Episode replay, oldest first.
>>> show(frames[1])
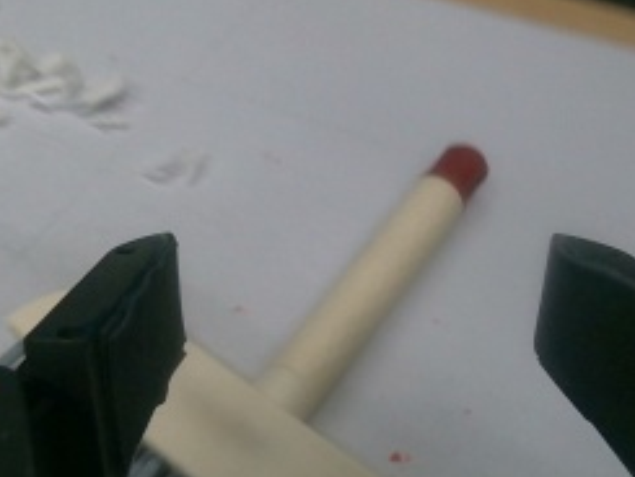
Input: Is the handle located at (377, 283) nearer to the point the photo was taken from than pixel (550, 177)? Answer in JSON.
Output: {"answer": true}
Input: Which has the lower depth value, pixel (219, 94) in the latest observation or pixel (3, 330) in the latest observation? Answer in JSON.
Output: {"answer": "pixel (3, 330) in the latest observation"}
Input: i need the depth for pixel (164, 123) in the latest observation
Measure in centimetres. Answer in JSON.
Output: {"answer_cm": 26.6}
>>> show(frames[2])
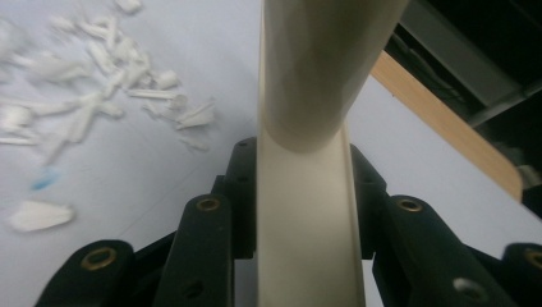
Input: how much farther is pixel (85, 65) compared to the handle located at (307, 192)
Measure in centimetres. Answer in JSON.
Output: {"answer_cm": 9.4}
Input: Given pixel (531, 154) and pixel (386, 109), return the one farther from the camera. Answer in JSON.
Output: {"answer": "pixel (531, 154)"}
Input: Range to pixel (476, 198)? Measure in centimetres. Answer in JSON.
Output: {"answer_cm": 26.7}
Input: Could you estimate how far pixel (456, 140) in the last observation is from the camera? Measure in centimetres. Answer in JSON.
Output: {"answer_cm": 32.5}
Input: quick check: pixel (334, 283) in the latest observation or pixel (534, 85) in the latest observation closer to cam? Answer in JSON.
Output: {"answer": "pixel (334, 283) in the latest observation"}
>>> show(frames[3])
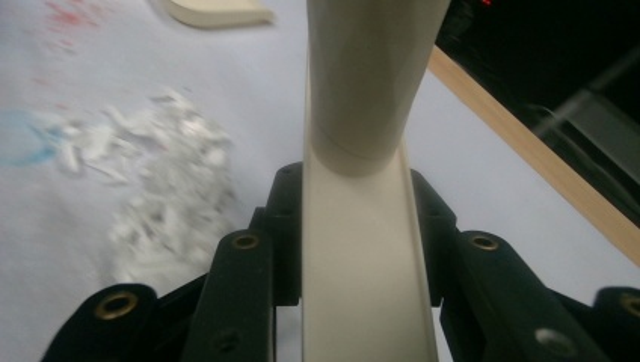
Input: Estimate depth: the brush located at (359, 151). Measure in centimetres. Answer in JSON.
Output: {"answer_cm": 8.7}
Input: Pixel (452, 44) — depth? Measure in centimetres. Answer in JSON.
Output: {"answer_cm": 178.8}
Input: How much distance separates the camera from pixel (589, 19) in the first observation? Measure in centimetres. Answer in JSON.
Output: {"answer_cm": 39.9}
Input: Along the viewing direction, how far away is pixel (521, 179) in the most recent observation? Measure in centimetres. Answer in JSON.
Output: {"answer_cm": 32.7}
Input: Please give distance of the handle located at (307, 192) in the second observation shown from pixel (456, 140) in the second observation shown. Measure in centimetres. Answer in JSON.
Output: {"answer_cm": 32.3}
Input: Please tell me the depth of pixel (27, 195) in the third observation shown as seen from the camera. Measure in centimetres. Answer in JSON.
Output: {"answer_cm": 18.5}
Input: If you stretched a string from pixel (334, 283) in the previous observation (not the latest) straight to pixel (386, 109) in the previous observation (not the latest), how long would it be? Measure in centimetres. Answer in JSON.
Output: {"answer_cm": 24.3}
